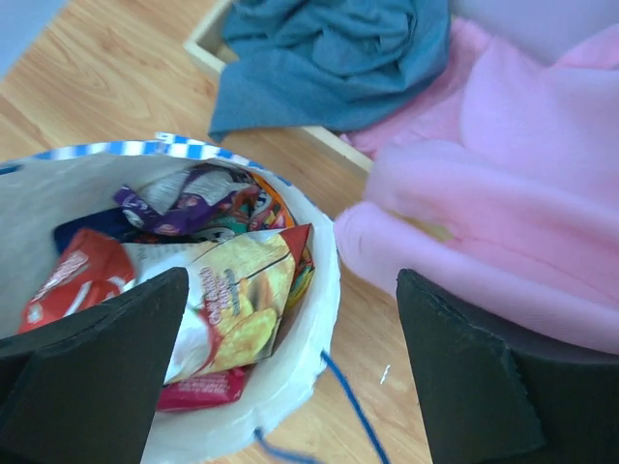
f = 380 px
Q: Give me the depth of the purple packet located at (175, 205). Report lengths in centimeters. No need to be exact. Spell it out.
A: forty centimetres
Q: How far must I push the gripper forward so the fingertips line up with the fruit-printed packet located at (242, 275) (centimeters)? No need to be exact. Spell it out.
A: ten centimetres
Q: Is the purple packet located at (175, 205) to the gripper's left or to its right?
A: left
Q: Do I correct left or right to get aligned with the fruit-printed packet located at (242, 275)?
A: left
